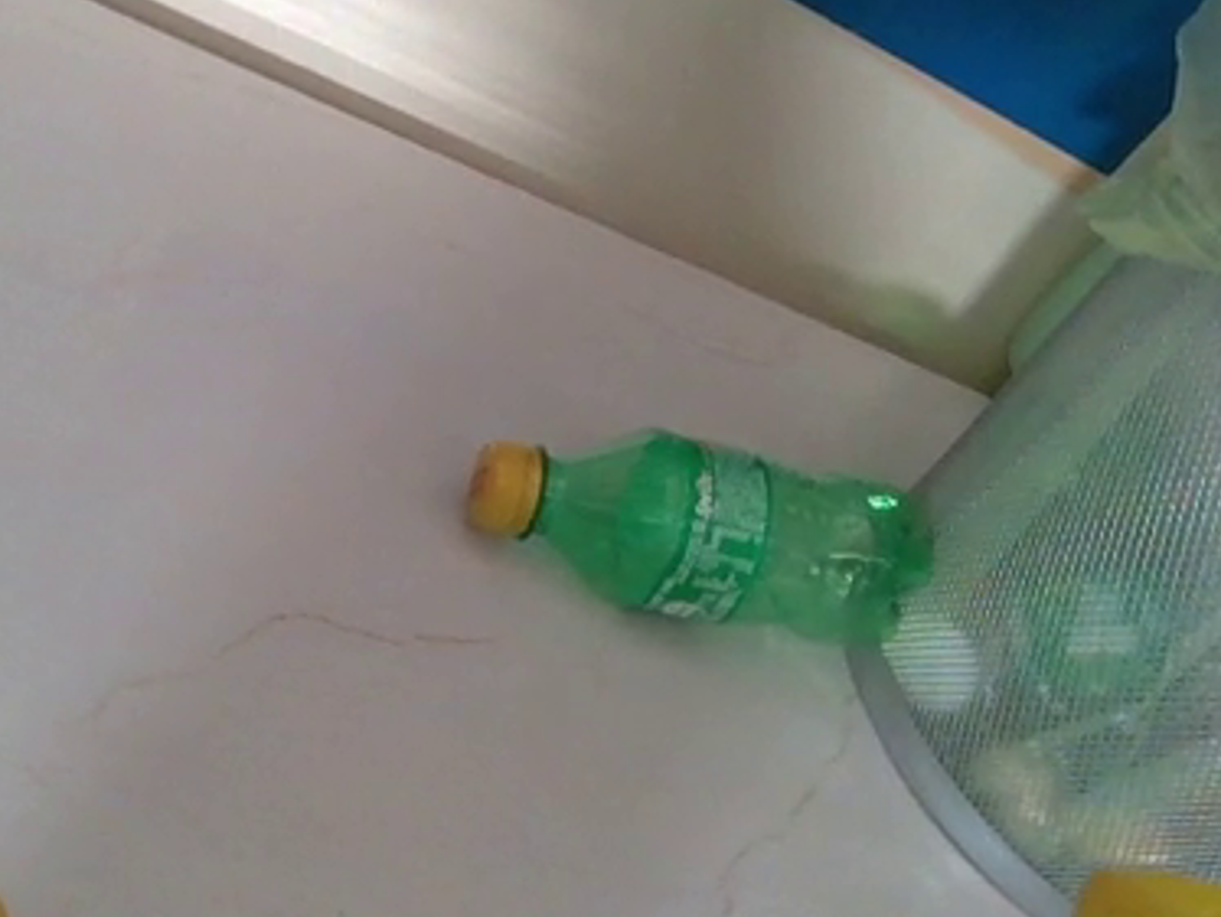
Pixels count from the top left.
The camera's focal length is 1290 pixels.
From the green bottle near (680, 530), in which camera directions and by how much does the yellow cap near (504, 491) lie? Left/right, up/down, forward/back please. Round it.
Left 0.06 m, then up 0.01 m, then forward 0.00 m.

Compared with 0.09 m, is the green bottle wider? True or false?
False.

